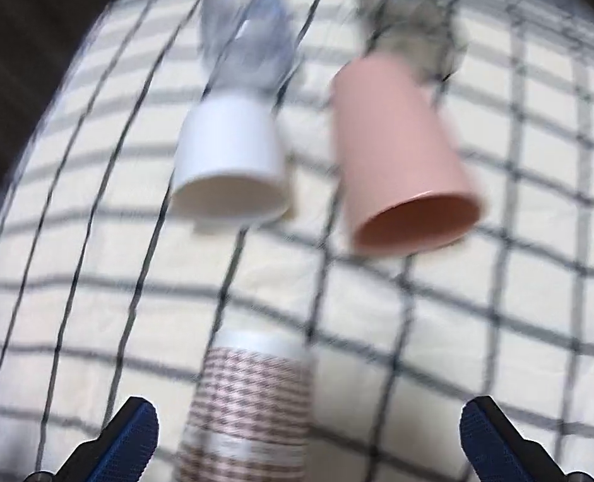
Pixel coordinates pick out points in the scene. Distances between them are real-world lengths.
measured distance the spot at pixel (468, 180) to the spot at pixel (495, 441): 4.9 in
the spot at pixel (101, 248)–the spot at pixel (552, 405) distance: 12.6 in
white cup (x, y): (231, 161)
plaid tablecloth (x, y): (524, 300)
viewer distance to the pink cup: 6.7 in
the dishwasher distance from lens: No dishwasher in this image
